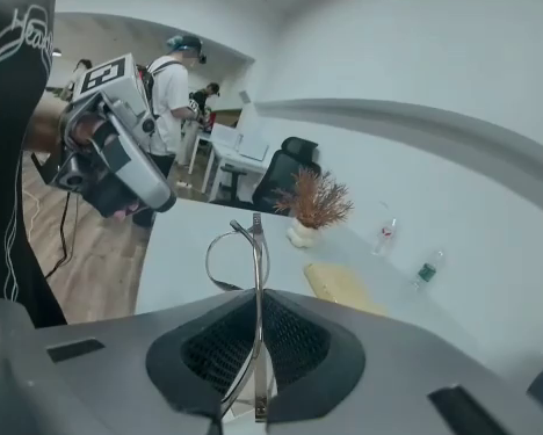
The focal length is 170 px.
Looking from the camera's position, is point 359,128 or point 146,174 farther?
point 359,128

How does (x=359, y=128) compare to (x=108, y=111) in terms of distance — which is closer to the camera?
(x=108, y=111)

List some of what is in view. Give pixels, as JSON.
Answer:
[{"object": "glasses", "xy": [258, 261]}]

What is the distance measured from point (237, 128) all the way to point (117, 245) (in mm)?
2410

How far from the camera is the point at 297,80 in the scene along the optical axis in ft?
4.624

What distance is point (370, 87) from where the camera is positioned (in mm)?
786

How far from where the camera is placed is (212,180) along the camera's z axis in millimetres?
2416

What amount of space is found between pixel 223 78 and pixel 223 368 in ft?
15.693

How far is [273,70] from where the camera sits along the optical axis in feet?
6.189

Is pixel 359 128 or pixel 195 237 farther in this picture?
pixel 359 128

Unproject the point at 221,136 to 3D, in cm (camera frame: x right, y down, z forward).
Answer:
(-64.7, -104.8, 206.8)

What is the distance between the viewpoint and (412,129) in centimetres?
71.8

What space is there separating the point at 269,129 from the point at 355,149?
133.7cm

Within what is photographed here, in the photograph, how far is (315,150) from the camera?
1.350 metres

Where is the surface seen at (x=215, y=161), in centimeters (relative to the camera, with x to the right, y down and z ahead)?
(-77.3, -76.6, 226.6)

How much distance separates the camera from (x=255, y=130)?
2.404 meters

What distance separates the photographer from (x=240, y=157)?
186.4 cm

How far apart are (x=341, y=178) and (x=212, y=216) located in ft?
2.955
